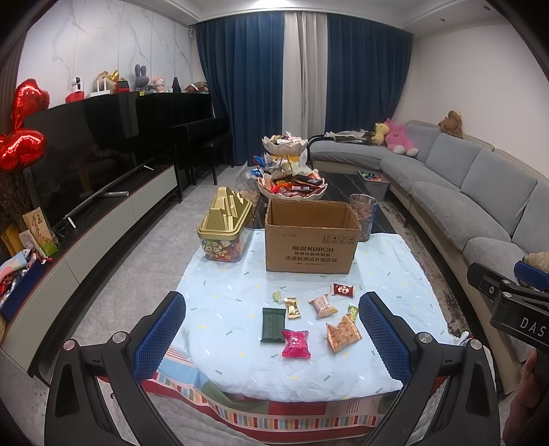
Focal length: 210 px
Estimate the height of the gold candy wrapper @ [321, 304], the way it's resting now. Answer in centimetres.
2.7 centimeters

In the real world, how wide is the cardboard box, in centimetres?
22.9 centimeters

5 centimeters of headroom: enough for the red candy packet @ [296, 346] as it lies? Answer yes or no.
Yes

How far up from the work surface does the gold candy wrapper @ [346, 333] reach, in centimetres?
3.9 centimeters

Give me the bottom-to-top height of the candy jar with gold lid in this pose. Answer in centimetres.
17.0 centimeters

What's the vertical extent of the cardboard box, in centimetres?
14.8 centimeters

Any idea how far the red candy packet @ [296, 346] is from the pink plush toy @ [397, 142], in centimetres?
256.6 centimeters

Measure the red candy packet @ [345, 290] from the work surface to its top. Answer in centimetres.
1.5 centimeters

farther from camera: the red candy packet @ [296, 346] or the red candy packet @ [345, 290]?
The red candy packet @ [345, 290]

